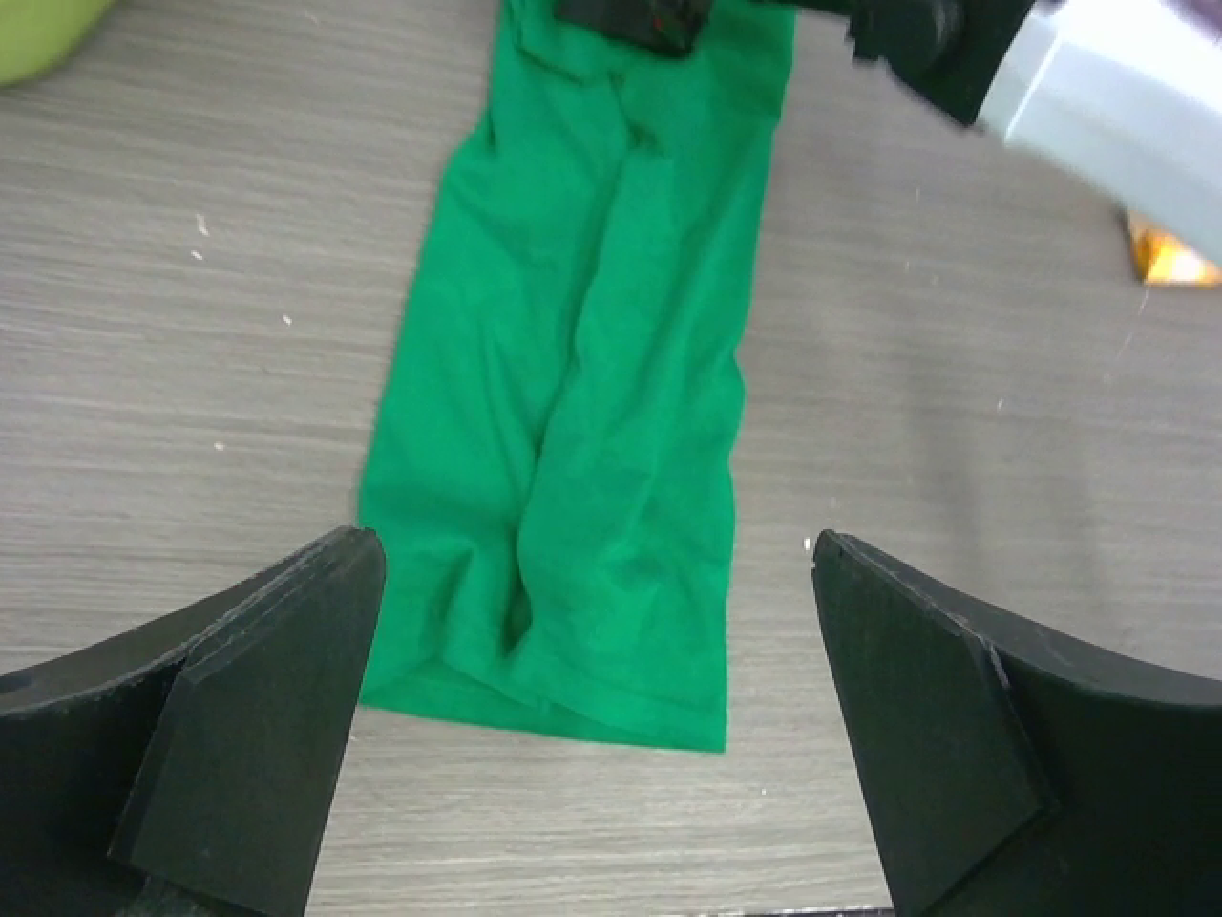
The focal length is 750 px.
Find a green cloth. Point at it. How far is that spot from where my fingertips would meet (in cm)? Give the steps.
Where the fingertips would meet: pixel (596, 554), depth ~ 14.9 cm
Green cloth: pixel (548, 495), depth ~ 38.1 cm
Ahead = object depth - fingertip depth = 38.1 - 14.9 = 23.2 cm
Right of the fingertips ~ -2.9 cm
Down from the fingertips ~ -0.1 cm
Straight-line distance = sqrt(ahead**2 + right**2 + down**2) = sqrt(23.2**2 + (-2.9)**2 + (-0.1)**2) = 23.4 cm
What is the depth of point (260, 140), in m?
0.402
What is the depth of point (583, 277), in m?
0.423
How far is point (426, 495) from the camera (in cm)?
37.1
